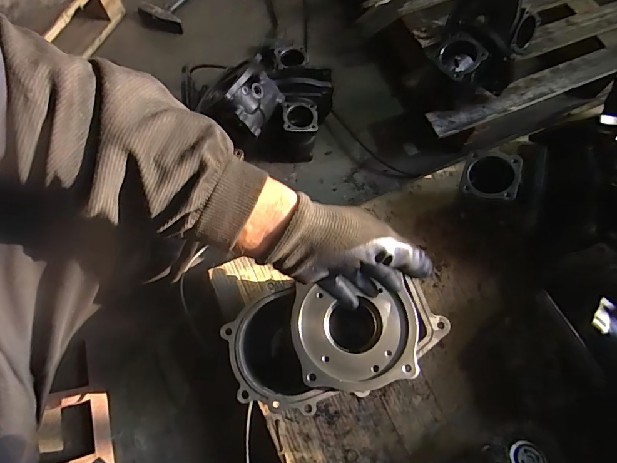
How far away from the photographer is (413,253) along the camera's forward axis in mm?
327

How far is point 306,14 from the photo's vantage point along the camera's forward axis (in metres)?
1.009

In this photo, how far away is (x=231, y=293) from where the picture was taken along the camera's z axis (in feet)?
2.019

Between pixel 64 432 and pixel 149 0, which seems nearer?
pixel 64 432

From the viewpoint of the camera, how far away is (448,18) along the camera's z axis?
87.8 centimetres

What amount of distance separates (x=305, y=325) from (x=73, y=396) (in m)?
0.471

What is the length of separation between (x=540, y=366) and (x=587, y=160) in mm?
329

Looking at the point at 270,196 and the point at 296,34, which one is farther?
the point at 296,34

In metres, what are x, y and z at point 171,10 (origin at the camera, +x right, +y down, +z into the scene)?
(-0.358, -0.578, 1.002)

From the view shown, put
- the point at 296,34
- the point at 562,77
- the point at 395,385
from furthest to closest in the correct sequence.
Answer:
1. the point at 296,34
2. the point at 562,77
3. the point at 395,385

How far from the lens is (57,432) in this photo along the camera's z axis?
2.176ft

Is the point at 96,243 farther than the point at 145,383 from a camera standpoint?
No

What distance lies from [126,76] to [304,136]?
1.744 ft

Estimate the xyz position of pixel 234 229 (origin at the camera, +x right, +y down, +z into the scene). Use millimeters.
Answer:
(-56, -1, 290)

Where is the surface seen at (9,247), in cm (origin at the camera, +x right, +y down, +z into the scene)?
(-26.4, 1.4, 33.7)

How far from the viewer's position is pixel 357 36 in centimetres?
92.7

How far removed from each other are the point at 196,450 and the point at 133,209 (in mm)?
488

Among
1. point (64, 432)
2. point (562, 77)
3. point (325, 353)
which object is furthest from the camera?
point (562, 77)

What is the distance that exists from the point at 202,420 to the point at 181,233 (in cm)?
53.0

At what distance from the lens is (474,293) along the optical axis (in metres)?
0.664

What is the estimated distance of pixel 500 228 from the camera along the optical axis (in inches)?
25.01

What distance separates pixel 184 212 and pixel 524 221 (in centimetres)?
54.9

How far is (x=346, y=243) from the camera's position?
29.6cm
